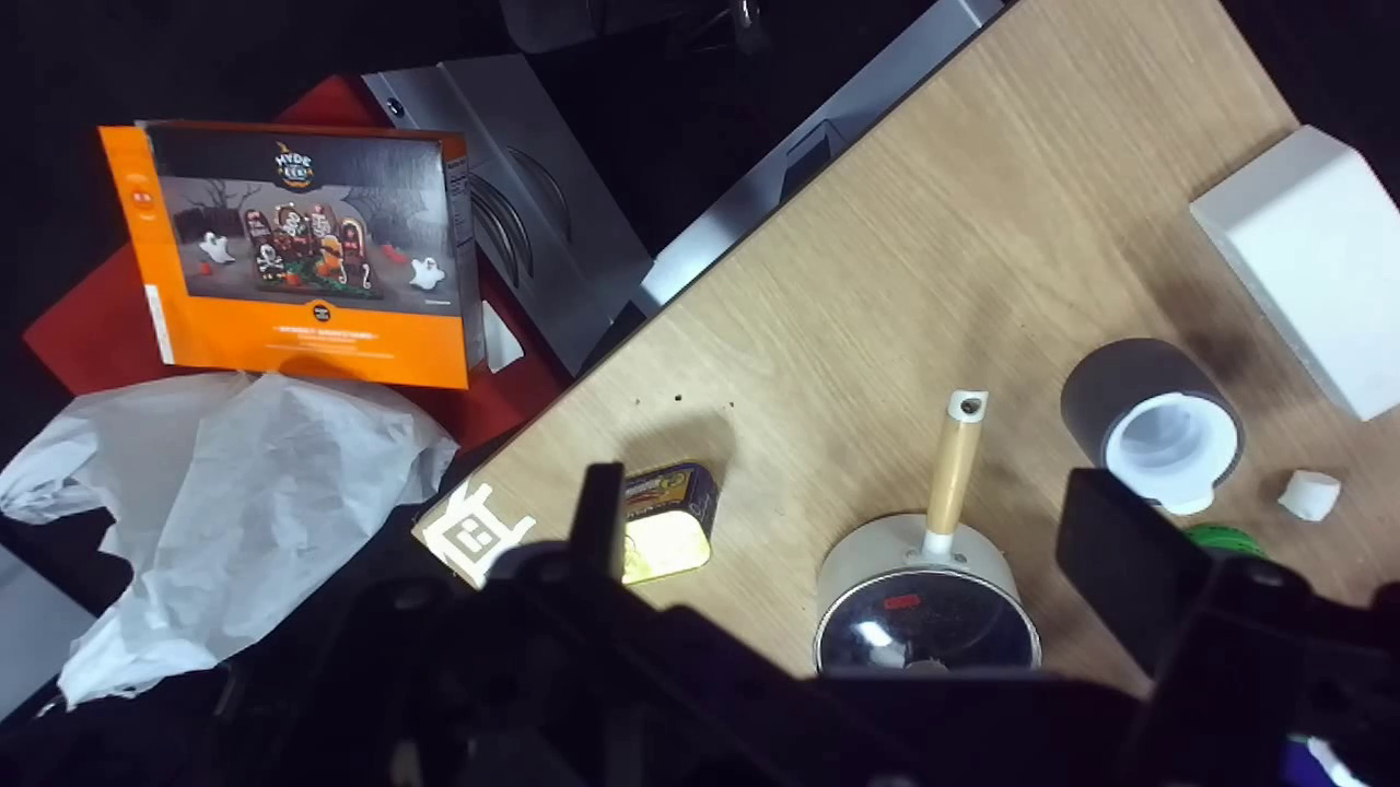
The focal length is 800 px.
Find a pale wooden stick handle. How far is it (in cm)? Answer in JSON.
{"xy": [959, 435], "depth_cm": 53.4}
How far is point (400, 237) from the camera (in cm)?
79.9
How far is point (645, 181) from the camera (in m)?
1.40
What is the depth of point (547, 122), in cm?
125.4
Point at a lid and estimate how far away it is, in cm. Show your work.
Position in the image: (925, 619)
Edge pixels: (824, 618), (1028, 618)
Size in pixels = 1028 - 824 = 204 px
True size ≈ 15.0 cm
Depth = focal length × true size / size in pixels = 800 × 15.0 / 204 = 58.8 cm
